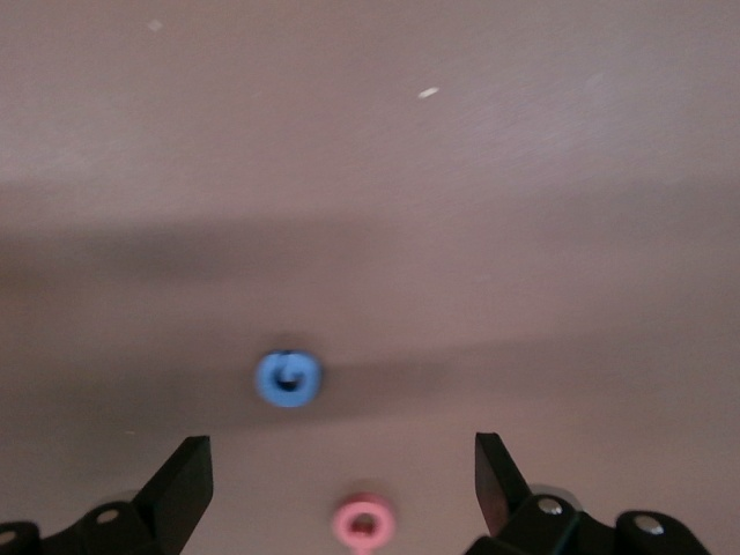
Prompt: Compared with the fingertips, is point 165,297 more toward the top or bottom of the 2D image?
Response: top

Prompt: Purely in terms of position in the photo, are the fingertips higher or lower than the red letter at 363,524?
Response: higher

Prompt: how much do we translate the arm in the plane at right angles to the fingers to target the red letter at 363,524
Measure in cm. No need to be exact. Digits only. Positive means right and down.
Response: +1, +10

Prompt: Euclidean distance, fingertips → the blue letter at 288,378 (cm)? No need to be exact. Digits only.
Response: 8

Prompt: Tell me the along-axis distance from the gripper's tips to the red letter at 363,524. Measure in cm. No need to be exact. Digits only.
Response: 9

